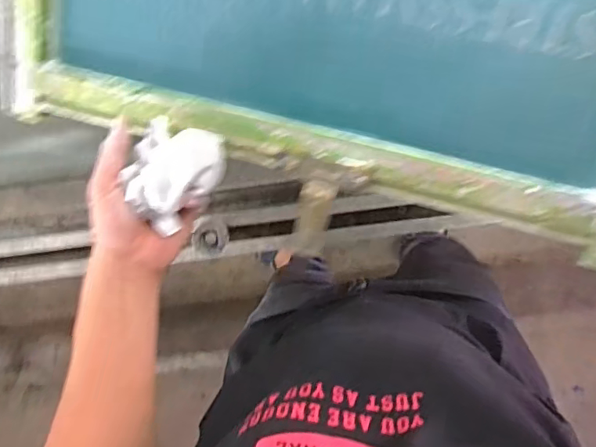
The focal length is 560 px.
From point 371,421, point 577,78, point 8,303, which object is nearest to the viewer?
point 371,421

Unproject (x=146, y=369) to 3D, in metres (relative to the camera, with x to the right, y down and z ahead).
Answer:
(-0.132, 0.127, 0.481)

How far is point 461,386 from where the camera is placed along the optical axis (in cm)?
41.5

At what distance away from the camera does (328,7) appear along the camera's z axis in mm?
481

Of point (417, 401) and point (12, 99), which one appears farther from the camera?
point (12, 99)

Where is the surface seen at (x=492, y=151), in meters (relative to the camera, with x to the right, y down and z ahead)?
(0.169, -0.063, 0.498)

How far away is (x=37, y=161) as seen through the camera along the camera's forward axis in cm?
66.4

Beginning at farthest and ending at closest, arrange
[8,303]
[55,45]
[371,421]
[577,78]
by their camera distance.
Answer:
[8,303] > [55,45] > [577,78] > [371,421]

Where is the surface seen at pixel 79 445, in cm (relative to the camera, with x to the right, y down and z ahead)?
(-17.3, 17.6, 43.4)

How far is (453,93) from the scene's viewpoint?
0.486 metres

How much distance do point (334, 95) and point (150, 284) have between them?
237 millimetres

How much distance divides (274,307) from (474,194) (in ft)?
1.069

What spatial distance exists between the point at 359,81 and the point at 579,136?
0.188 m

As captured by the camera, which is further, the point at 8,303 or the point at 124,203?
the point at 8,303

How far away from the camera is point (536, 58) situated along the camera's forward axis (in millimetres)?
462

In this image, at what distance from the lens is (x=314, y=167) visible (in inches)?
19.97

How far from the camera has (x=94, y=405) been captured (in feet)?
1.442

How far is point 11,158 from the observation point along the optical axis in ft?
2.126

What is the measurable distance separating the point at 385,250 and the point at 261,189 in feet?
2.775

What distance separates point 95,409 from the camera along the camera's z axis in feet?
1.442

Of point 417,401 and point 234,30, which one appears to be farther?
point 234,30

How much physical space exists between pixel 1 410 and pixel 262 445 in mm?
1581

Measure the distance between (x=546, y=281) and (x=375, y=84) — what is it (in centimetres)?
131.4
